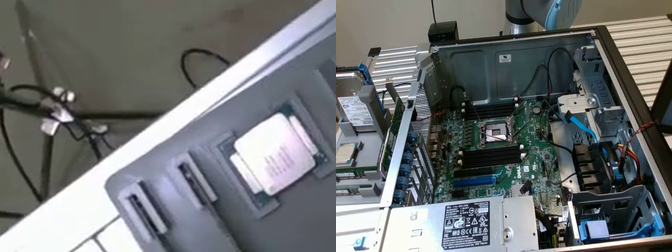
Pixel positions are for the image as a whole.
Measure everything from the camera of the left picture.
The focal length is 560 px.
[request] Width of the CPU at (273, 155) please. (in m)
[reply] 0.05 m
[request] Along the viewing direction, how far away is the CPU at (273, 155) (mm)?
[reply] 353 mm
